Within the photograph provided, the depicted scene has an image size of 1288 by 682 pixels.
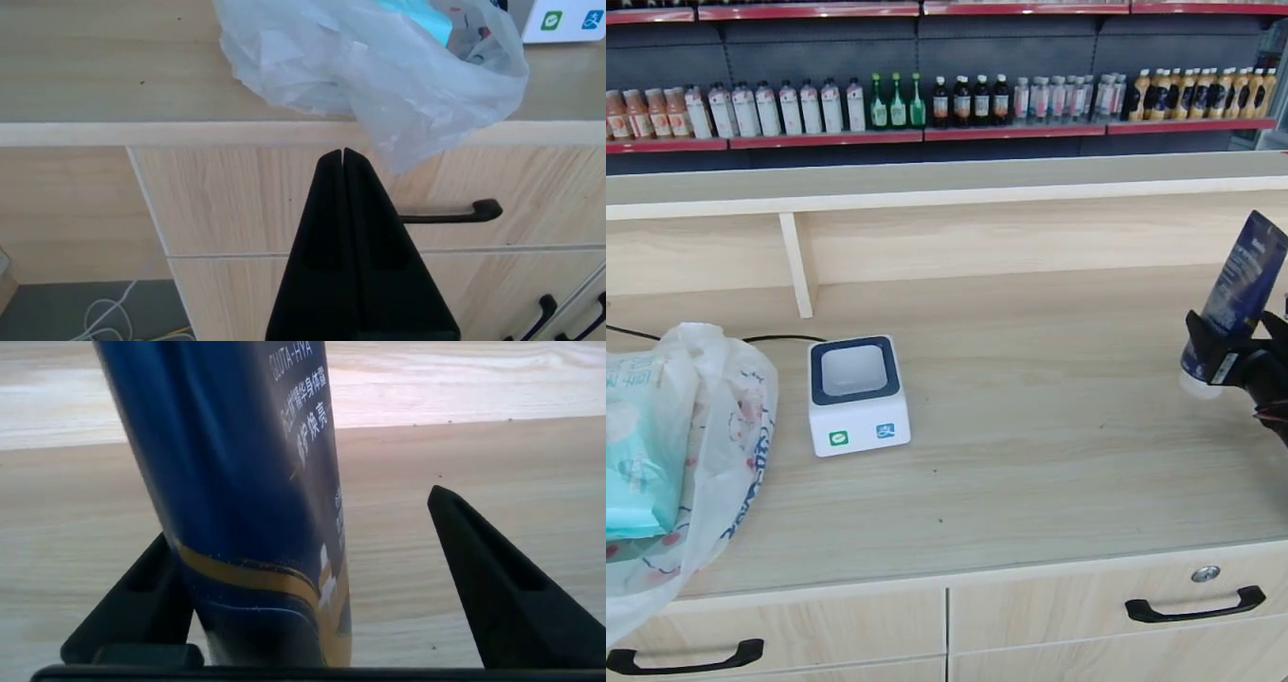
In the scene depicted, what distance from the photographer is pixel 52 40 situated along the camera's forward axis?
0.319 m

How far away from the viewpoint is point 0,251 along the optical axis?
1.122 metres

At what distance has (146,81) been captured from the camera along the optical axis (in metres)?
0.287

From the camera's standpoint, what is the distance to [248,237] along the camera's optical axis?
350 mm

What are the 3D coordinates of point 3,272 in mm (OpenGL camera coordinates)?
(-913, -314, -1142)

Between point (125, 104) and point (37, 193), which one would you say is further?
point (37, 193)

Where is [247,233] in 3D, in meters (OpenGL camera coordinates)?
(-0.050, -0.060, -0.346)

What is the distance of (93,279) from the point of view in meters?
1.269

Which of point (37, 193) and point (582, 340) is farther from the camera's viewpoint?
point (37, 193)

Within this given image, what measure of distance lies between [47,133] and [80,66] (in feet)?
0.219

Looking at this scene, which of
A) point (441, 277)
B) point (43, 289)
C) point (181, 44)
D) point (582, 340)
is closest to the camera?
point (181, 44)

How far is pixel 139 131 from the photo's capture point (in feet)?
0.871

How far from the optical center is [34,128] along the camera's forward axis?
260 millimetres

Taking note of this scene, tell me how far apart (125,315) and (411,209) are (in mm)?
1164

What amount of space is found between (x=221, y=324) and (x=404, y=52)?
16.03 inches

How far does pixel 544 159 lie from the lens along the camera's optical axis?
0.959 ft

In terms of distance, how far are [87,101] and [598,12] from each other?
423mm

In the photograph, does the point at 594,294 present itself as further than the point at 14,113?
Yes

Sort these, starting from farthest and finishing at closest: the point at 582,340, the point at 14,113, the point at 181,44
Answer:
the point at 582,340, the point at 181,44, the point at 14,113

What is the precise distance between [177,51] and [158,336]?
3.537 ft

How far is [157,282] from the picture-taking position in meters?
1.261

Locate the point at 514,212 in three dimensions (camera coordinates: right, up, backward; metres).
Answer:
(0.200, -0.040, -0.334)

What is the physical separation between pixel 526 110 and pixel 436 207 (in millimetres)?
109
